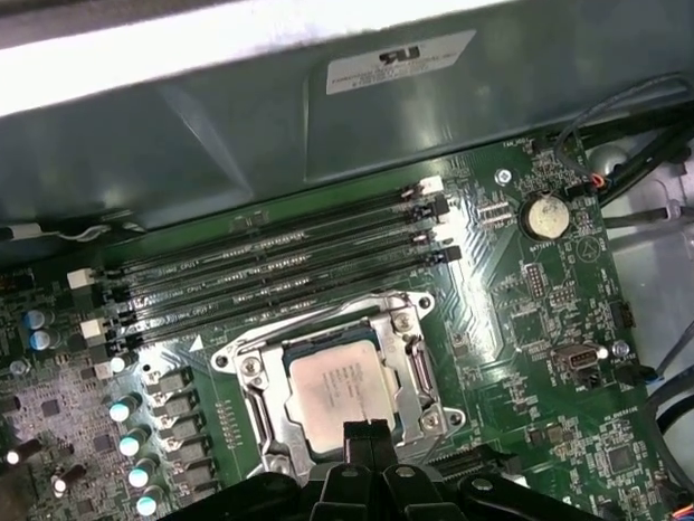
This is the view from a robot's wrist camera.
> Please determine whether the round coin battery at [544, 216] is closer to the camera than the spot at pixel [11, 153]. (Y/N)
N
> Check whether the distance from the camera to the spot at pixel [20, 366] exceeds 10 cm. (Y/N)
Y
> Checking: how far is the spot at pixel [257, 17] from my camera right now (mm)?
It's 50 mm away.
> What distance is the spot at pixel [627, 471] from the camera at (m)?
It's about 0.213 m away.
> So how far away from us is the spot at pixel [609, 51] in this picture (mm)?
Its depth is about 125 mm.
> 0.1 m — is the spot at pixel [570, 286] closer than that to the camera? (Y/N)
N
